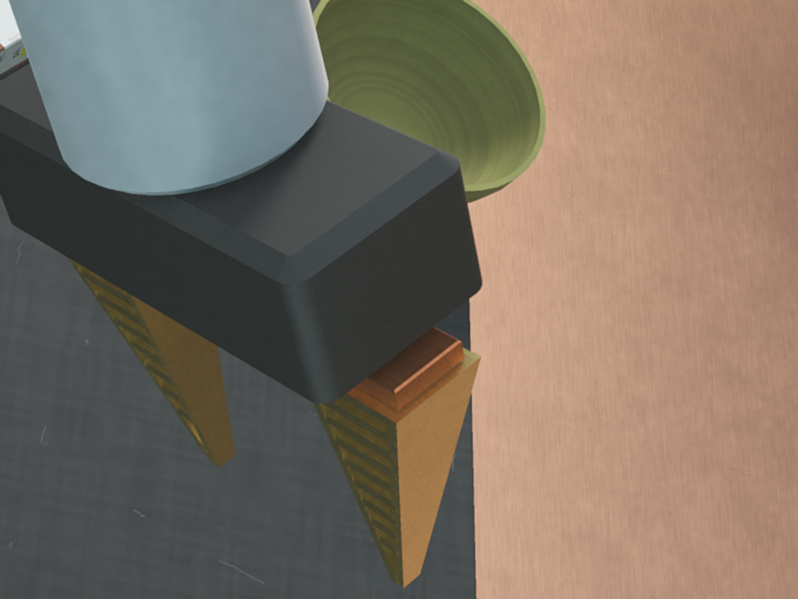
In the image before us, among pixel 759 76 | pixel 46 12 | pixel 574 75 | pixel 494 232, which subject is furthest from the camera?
pixel 759 76

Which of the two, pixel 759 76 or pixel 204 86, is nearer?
pixel 204 86

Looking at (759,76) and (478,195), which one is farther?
(759,76)

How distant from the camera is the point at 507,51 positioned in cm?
97.9

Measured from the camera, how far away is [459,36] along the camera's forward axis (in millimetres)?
988

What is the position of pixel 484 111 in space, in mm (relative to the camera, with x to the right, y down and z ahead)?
(42, -93, 988)

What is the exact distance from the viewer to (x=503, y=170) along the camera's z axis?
3.142 ft

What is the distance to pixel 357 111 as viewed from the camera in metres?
0.97

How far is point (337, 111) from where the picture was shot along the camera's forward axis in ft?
1.49

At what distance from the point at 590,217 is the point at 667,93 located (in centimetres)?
21.6

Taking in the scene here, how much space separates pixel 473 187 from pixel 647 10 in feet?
4.04

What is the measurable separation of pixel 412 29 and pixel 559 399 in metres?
0.82

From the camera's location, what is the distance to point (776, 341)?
1.93m

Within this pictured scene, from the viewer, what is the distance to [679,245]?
6.352ft

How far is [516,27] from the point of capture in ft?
6.54

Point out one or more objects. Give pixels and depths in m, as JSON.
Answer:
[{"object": "bowl", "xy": [437, 81], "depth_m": 0.995}]

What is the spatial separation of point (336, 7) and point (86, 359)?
0.23 metres

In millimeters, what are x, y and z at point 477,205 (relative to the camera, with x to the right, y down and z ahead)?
(73, -87, 1843)
